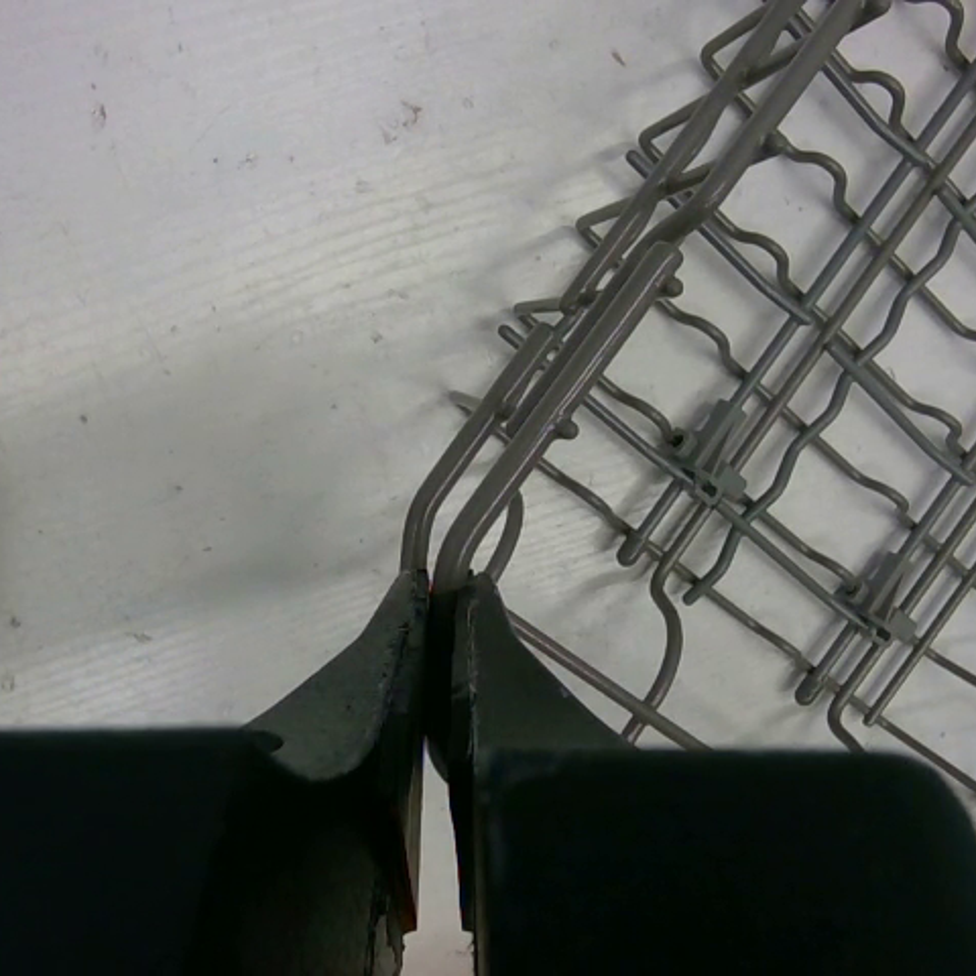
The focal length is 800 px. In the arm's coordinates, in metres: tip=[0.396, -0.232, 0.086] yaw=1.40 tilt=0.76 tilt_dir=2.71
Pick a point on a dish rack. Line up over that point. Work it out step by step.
Dish rack: pixel (806, 468)
Where the gripper would land: (386, 552)
Gap right in the picture: about 0.132 m
Gap up in the picture: about 0.023 m
Picture right, in the arm's axes = (cos(yaw), sin(yaw)) = (cos(1.40), sin(1.40)) = (0.170, 0.985)
Picture up, in the arm's axes = (-sin(yaw), cos(yaw)) = (-0.985, 0.170)
Move = gap right * picture right + gap up * picture up = 0.132 * (0.170, 0.985) + 0.023 * (-0.985, 0.170) = (0.000, 0.134) m
New position = tip + move = (0.396, -0.232) + (0.000, 0.134) = (0.396, -0.098) m
Length of the move = sqrt(0.000^2 + 0.134^2) = 0.134 m
Already lined up (within 0.02 m)? 0.134 >= 0.02, so no
